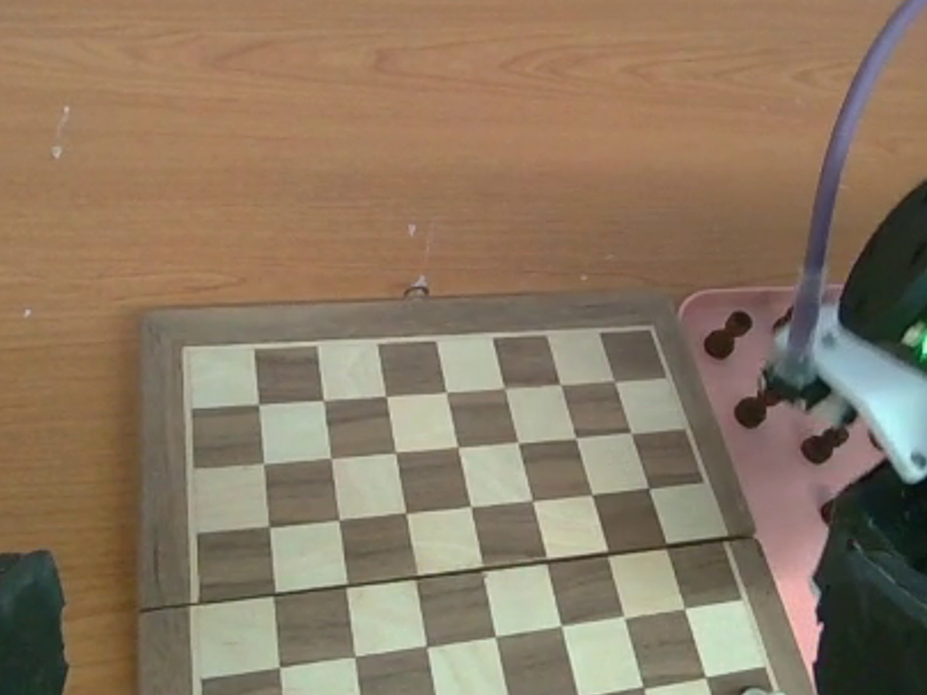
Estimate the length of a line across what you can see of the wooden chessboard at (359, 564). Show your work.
Physical size ≈ 28.5 cm
Endpoints: (141, 564), (762, 564)
Size in pixels = 762 − 141 = 621 px
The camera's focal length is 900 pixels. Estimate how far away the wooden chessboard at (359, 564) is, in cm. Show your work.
Depth = focal length × physical size / size in pixels = 900 × 28.5 / 621 = 41.3 cm
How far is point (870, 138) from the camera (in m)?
0.673
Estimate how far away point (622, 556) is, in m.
0.416
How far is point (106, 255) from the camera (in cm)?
47.5
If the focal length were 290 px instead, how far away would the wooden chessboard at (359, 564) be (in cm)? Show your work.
Depth = focal length × physical size / size in pixels = 290 × 28.5 / 621 = 13.3 cm
